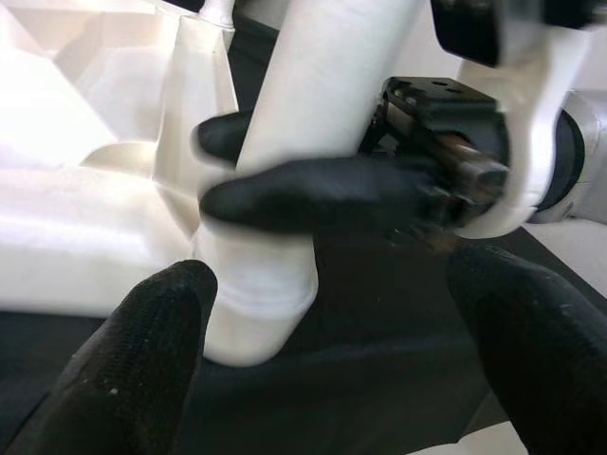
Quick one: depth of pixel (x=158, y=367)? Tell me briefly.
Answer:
The camera depth at pixel (x=158, y=367) is 0.065 metres.
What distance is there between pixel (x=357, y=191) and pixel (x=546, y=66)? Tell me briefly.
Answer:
Pixel (x=357, y=191) and pixel (x=546, y=66) are 0.070 metres apart.
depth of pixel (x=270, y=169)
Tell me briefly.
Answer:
The z-distance from the camera to pixel (x=270, y=169) is 0.114 metres.
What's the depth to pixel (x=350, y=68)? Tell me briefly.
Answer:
The image puts pixel (x=350, y=68) at a depth of 0.120 metres.
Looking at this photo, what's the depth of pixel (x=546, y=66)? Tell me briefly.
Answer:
Pixel (x=546, y=66) sits 0.115 metres from the camera.
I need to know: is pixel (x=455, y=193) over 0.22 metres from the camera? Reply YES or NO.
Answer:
NO
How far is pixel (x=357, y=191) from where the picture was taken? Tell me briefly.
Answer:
The camera is separated from pixel (x=357, y=191) by 0.107 metres.
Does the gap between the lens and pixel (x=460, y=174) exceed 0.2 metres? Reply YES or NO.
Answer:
NO
